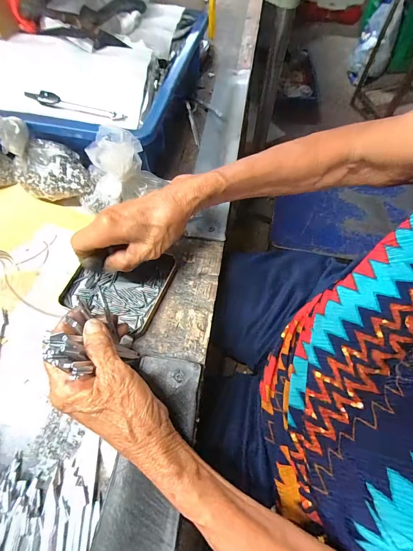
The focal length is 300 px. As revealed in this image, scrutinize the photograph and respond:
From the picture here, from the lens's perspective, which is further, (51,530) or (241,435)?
(241,435)

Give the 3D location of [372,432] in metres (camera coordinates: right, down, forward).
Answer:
(0.118, 0.112, 0.210)

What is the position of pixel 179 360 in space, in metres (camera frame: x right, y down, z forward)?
(-0.025, 0.079, 0.273)

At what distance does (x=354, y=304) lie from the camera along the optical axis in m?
0.256

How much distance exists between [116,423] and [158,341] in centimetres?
10.3

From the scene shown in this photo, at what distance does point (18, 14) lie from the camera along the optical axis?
13.76 inches

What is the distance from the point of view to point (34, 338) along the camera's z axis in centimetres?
29.9

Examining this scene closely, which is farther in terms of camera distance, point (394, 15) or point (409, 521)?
point (394, 15)

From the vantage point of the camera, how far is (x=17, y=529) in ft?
0.707

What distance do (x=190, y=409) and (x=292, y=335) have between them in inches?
5.65

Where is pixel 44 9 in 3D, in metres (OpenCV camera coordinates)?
(-0.176, -0.290, 0.322)

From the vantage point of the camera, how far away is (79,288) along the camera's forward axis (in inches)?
12.52

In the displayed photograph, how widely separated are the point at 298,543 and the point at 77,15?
0.535m

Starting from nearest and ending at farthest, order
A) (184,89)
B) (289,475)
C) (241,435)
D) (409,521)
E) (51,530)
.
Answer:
(409,521) → (51,530) → (289,475) → (241,435) → (184,89)

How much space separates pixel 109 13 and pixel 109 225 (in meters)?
0.311

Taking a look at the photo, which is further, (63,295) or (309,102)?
(309,102)

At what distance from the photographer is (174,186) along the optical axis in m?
0.268

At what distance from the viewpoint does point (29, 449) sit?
0.251m

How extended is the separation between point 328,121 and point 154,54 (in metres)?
1.347

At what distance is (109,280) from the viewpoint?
0.323 metres

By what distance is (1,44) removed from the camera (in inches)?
14.28

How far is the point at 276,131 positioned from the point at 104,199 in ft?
4.378

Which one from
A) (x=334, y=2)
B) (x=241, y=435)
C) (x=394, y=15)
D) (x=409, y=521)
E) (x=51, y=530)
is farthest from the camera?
(x=334, y=2)
